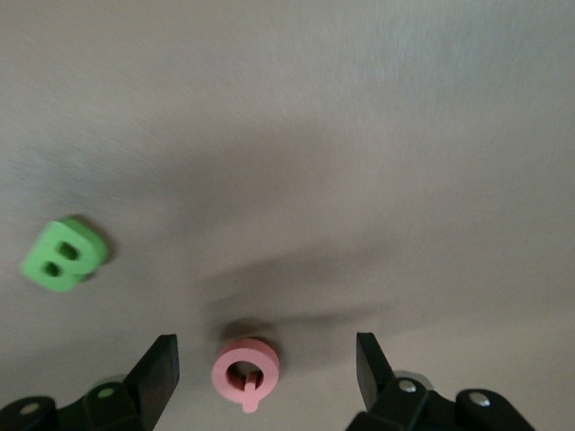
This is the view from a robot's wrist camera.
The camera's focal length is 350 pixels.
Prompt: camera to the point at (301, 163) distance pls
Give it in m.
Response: approx. 0.148 meters

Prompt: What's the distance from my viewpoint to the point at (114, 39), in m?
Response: approx. 0.133 meters

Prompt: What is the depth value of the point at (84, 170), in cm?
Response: approx. 14.6 centimeters

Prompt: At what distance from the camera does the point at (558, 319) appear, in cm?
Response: approx. 17.3 centimeters

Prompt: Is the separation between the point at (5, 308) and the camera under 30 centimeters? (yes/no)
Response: yes

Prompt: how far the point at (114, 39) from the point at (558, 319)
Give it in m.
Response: approx. 0.239 meters

